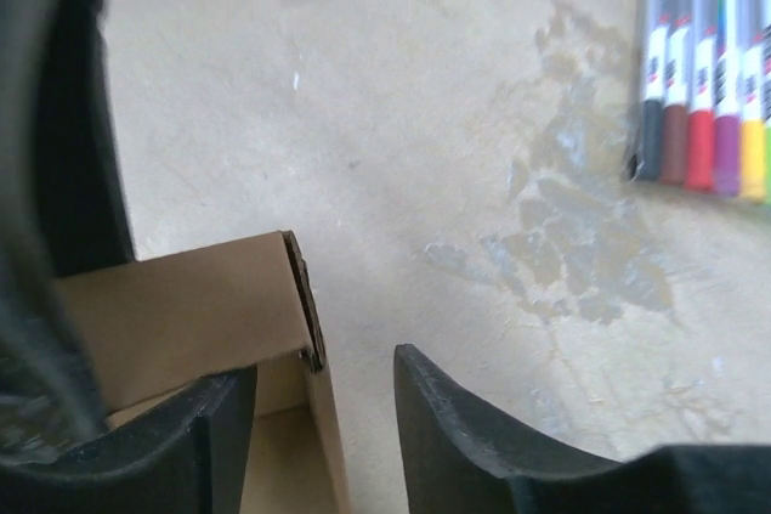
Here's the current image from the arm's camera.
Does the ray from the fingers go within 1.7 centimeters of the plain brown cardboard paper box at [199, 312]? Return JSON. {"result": false}
